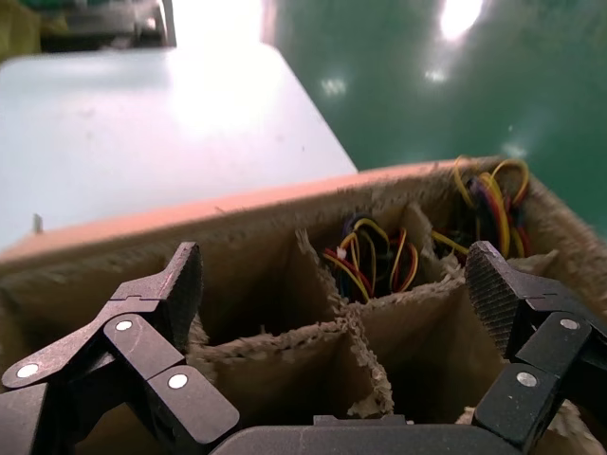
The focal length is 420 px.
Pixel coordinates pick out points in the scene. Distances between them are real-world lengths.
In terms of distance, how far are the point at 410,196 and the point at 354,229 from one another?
0.190 feet

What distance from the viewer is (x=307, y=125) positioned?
80.5cm

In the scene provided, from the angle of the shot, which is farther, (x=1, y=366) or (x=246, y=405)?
(x=246, y=405)

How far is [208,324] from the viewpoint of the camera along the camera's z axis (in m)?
0.33

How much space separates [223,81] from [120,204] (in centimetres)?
37.6

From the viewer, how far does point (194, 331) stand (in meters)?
0.24

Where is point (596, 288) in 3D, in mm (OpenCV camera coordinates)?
(207, 43, 289)

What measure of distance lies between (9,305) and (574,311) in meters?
0.28

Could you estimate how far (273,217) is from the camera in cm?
28.6

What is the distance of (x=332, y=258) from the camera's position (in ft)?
0.92

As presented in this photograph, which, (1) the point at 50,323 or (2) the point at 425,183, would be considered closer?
(1) the point at 50,323

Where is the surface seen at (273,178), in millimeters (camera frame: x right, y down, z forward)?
(-51, -83, 704)

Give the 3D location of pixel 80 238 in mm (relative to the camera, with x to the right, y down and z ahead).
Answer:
(-136, 7, 252)

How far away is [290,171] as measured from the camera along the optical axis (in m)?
0.72

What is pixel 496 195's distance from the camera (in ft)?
0.98

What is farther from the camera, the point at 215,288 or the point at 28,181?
the point at 28,181

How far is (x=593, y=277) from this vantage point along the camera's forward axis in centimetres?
29.1

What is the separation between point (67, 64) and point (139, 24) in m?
0.77

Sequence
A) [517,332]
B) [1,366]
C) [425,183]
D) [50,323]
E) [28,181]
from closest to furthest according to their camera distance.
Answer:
[517,332]
[1,366]
[50,323]
[425,183]
[28,181]

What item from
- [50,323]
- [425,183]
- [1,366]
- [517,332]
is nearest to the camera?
[517,332]

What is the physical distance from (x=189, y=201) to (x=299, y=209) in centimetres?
40.6

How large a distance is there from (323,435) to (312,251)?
22.0cm

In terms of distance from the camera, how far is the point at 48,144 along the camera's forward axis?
0.70 meters
